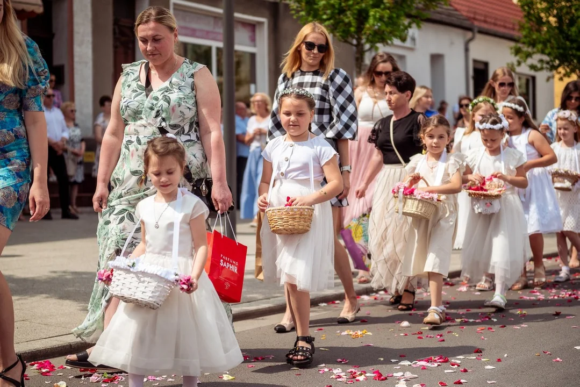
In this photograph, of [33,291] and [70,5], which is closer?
[33,291]

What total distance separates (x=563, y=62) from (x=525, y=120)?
2133 cm

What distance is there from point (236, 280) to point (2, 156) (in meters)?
1.53

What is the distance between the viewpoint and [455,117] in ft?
111

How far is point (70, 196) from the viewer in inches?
946

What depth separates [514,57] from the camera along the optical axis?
47735 millimetres

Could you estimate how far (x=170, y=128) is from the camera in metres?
8.05

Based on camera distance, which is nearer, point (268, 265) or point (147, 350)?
point (147, 350)

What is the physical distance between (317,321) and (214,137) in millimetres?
3352

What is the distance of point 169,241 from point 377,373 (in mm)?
1789

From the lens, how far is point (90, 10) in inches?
1014

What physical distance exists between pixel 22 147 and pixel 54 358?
227 cm

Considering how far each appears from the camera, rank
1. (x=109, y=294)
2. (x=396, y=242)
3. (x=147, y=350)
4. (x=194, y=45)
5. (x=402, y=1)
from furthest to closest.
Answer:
(x=194, y=45), (x=402, y=1), (x=396, y=242), (x=109, y=294), (x=147, y=350)

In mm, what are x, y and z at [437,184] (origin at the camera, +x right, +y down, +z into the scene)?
(1211, -73, 11080)

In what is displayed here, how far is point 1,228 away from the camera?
7022 mm

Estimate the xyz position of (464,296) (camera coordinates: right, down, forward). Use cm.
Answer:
(168, 100, 1301)

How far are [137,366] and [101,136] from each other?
17.5 metres

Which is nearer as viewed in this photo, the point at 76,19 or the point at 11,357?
the point at 11,357

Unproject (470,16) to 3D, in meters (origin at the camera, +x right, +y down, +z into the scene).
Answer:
(5.78, -5.68, 43.39)

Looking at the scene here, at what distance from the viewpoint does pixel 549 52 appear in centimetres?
3446

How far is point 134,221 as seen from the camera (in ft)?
26.3

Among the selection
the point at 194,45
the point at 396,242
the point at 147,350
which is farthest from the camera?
the point at 194,45

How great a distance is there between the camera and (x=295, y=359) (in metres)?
8.53
